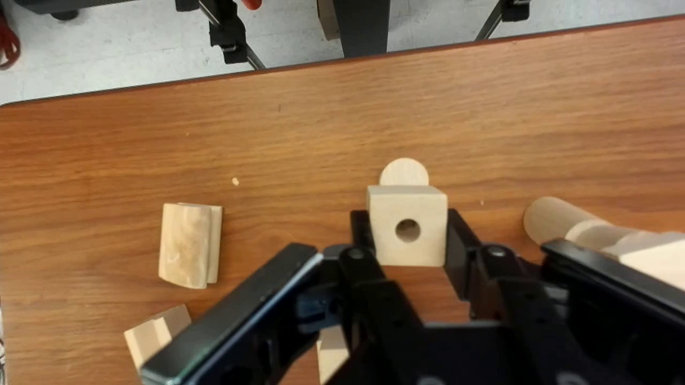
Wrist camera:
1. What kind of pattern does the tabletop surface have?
It has a streaky wood-grain pattern.
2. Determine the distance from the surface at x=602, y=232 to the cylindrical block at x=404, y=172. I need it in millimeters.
104 mm
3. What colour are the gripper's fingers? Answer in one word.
Black
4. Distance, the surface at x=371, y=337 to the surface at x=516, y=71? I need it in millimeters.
235 mm
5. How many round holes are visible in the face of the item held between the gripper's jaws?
There is one round hole.
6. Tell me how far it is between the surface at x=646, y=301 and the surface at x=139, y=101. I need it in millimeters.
306 mm
